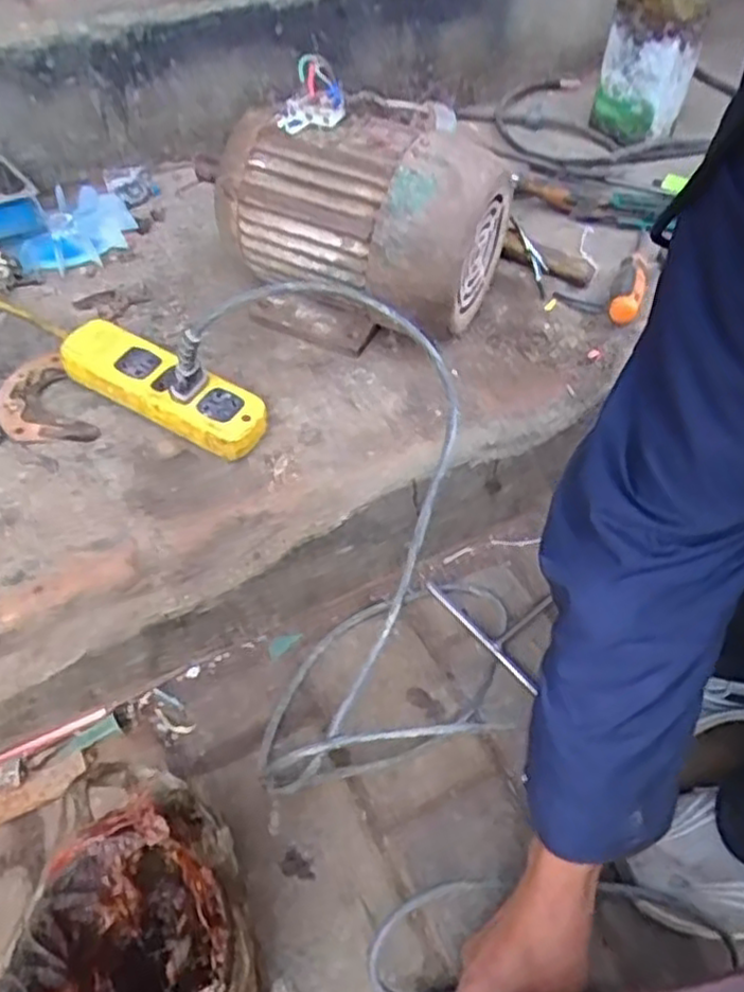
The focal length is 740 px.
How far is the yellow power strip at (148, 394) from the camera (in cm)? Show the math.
Opposite edges: (64, 339), (262, 438)
True span ≈ 19.1 cm
Span in the image = √((262 − 64)² + (438 − 339)²) = 221 px
Distance from the camera = focal length × true span ÷ span in the image = 740 × 19.1 ÷ 221 = 64.0 cm
